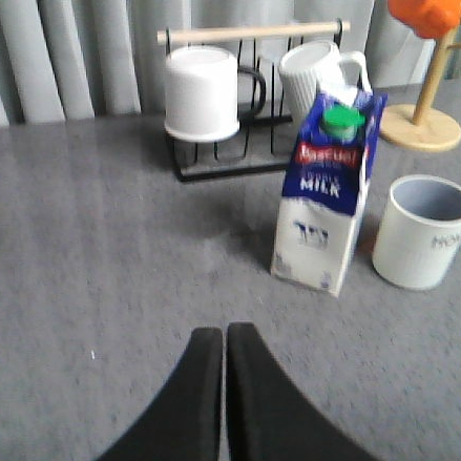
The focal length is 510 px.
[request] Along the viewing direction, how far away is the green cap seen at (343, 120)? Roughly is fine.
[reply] 43 cm
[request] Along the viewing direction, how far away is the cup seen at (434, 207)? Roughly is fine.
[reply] 56 cm
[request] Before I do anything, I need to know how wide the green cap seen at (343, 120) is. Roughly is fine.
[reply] 3 cm
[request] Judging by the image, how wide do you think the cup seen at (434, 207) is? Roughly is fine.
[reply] 8 cm
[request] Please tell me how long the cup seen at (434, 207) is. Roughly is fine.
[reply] 12 cm
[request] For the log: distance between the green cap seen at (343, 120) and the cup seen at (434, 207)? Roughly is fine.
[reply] 19 cm
